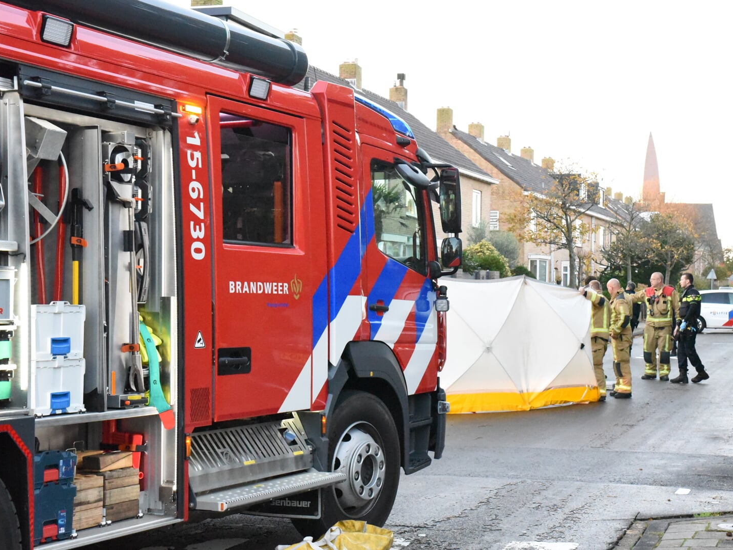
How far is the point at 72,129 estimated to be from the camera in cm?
452

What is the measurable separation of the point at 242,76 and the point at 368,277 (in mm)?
1666

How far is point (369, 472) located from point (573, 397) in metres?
7.93

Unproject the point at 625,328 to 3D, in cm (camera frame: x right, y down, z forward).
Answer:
(393, 81, 1453)

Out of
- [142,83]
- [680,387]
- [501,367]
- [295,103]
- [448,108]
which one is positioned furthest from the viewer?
[448,108]

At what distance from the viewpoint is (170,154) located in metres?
4.89

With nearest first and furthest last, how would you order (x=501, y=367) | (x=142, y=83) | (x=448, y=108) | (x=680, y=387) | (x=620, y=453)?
(x=142, y=83)
(x=620, y=453)
(x=501, y=367)
(x=680, y=387)
(x=448, y=108)

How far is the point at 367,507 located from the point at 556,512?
1.57 m

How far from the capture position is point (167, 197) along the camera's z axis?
15.9 ft

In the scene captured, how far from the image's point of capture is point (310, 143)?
5.93 metres

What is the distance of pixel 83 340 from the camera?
4.46 metres

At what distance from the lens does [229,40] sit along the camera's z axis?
543cm

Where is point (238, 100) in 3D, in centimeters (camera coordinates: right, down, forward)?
(-71, -97, 535)

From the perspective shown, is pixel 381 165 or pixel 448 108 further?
pixel 448 108

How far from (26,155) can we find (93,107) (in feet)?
1.54

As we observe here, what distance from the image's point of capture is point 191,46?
17.1 ft

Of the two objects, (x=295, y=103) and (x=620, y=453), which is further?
(x=620, y=453)

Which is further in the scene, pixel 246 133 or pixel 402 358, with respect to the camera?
pixel 402 358

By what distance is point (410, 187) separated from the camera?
7167 millimetres

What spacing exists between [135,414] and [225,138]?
158 cm

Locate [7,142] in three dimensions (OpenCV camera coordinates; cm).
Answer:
(-149, -55, 402)

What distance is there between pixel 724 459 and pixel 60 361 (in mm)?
7159

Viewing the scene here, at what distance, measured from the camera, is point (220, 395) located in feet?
16.7
